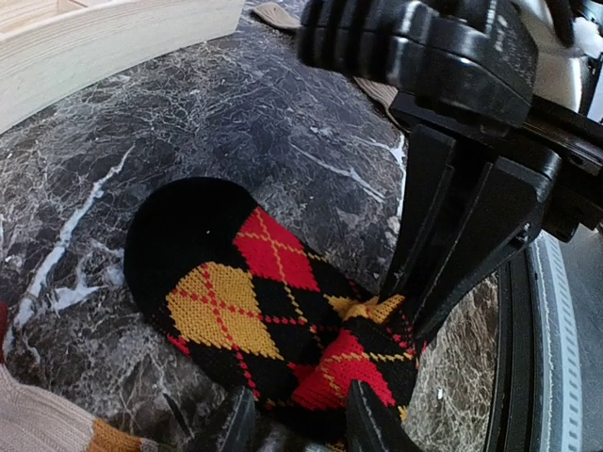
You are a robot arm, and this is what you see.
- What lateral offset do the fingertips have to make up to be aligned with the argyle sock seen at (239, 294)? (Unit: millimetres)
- left: 23 mm
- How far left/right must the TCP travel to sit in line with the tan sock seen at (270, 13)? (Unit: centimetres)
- left: 3.2 cm
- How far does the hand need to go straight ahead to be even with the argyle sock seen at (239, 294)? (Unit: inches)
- 1.4 in
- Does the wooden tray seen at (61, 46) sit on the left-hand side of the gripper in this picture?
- yes
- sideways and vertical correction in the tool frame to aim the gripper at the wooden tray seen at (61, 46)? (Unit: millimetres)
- left: 131 mm; up: 127 mm
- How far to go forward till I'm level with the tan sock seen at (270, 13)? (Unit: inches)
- 14.0 in
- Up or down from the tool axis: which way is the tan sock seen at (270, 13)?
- up
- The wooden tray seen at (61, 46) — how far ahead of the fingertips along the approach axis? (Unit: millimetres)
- 94 mm
